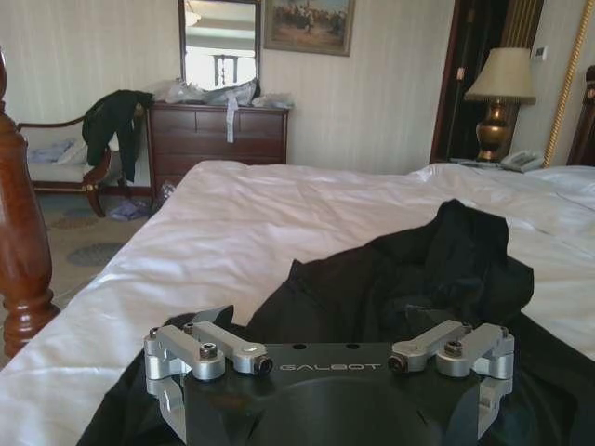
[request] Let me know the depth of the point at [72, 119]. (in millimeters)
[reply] 3287 mm.
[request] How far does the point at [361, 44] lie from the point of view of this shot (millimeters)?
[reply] 3407 mm.
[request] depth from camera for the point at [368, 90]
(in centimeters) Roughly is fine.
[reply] 354 cm.
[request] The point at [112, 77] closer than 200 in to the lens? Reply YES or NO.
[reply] YES.
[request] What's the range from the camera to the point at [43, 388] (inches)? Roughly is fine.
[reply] 14 in.
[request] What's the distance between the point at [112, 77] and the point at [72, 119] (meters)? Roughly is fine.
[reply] 0.53 m.
